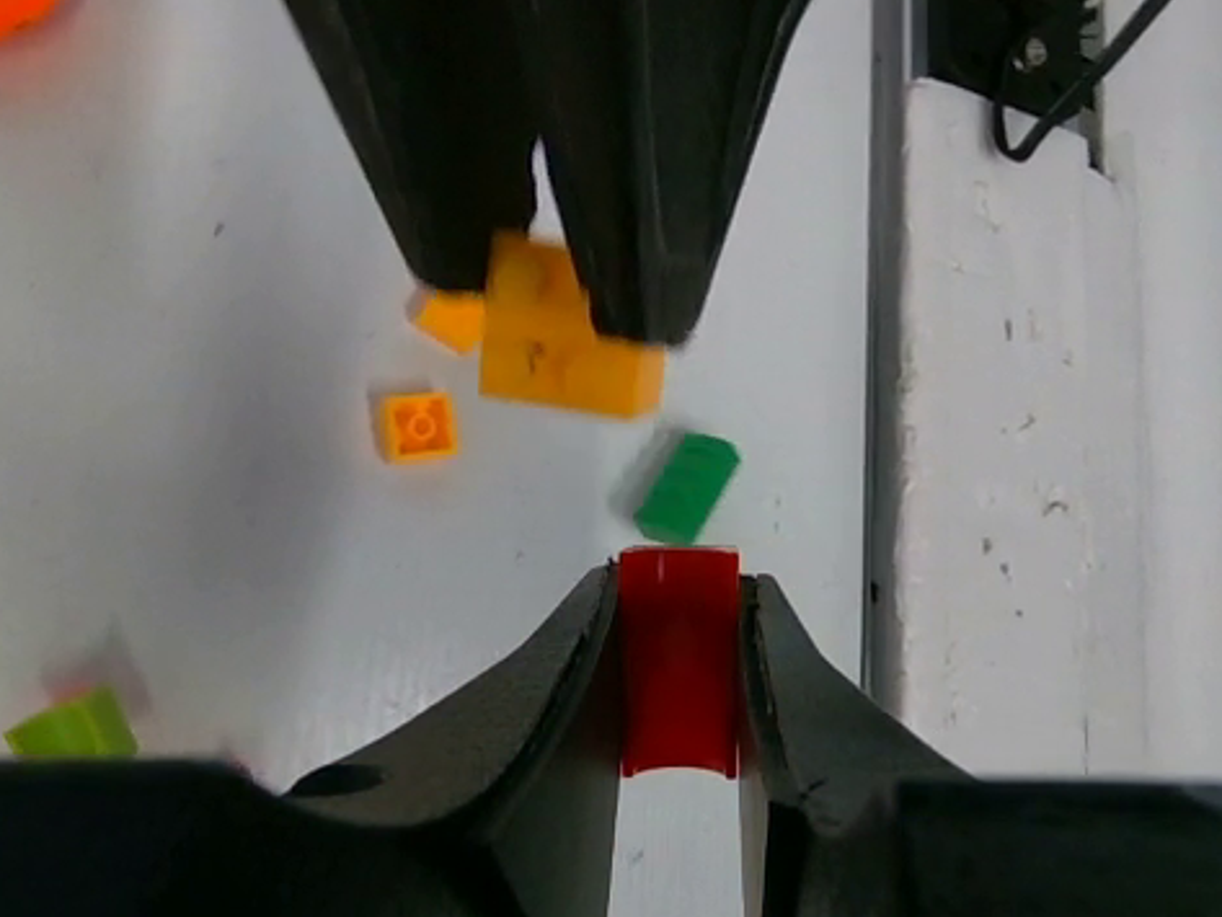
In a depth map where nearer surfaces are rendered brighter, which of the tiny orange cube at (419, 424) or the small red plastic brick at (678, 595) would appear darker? The tiny orange cube.
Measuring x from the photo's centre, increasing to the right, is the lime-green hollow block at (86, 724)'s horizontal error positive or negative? Negative.
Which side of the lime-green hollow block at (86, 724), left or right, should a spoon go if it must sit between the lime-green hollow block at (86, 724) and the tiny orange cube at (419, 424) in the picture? Right.
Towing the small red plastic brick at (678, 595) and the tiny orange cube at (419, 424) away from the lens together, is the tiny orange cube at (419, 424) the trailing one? No.
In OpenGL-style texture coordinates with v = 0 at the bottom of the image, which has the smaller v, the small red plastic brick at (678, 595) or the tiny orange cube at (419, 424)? The small red plastic brick.
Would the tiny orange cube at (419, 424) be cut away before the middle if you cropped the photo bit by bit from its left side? Yes.
